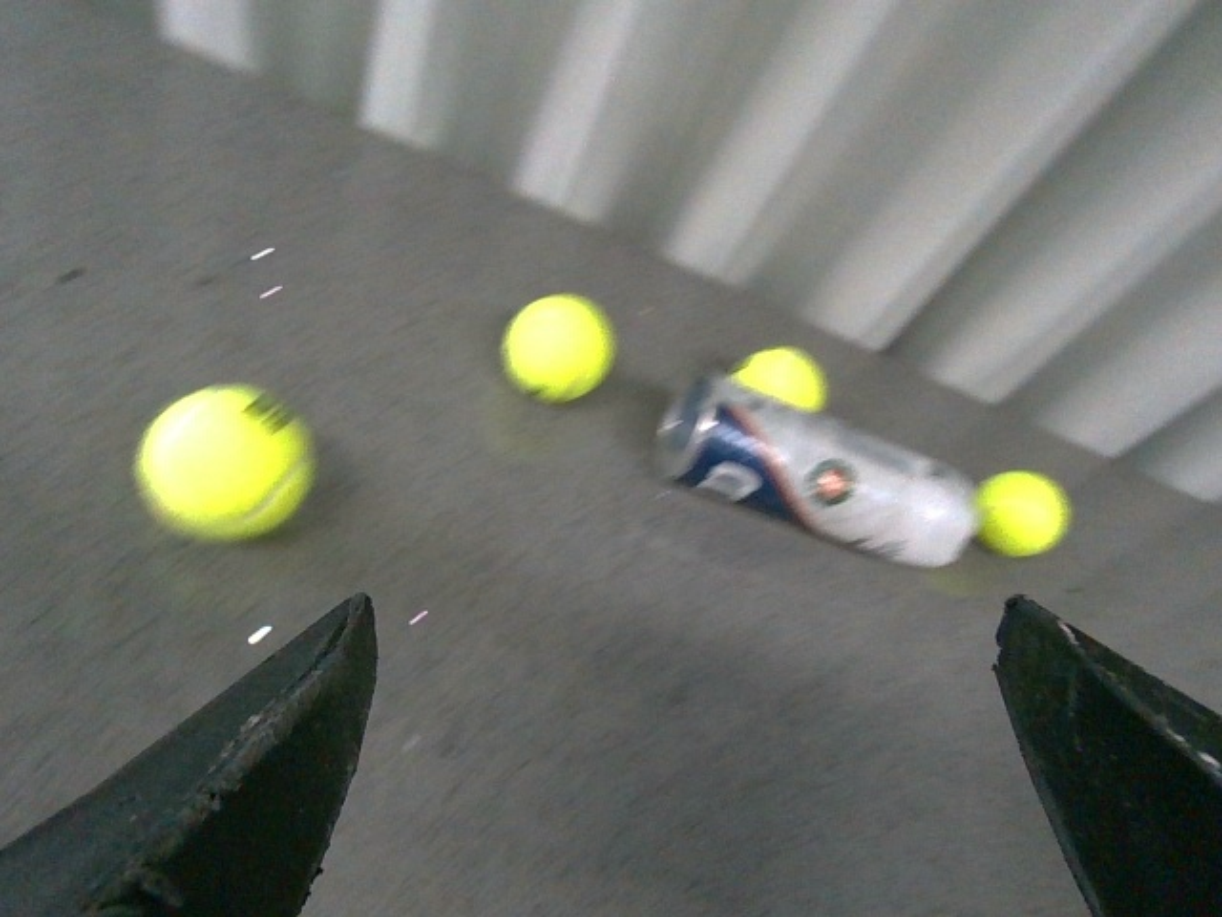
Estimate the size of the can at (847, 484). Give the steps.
True span ≈ 21.9 cm
Endpoints: (664, 416), (974, 531)
Span in the image = √((974 − 664)² + (531 − 416)²) = 331 px
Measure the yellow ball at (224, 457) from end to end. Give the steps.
True span ≈ 6.5 cm
Endpoints: (224, 386), (224, 539)
Span in the image = 539 − 386 = 153 px
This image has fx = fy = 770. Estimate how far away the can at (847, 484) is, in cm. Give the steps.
Distance from the camera = focal length × true span ÷ span in the image = 770 × 21.9 ÷ 331 = 50.9 cm
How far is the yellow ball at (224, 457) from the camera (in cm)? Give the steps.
Distance from the camera = focal length × true span ÷ span in the image = 770 × 6.5 ÷ 153 = 32.7 cm
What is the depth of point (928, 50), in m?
0.56
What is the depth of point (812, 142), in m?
0.60
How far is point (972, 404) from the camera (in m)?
0.77
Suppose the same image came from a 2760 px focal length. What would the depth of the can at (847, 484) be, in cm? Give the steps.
Distance from the camera = focal length × true span ÷ span in the image = 2760 × 21.9 ÷ 331 = 182.6 cm
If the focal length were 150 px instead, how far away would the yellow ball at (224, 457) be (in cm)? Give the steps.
Distance from the camera = focal length × true span ÷ span in the image = 150 × 6.5 ÷ 153 = 6.4 cm
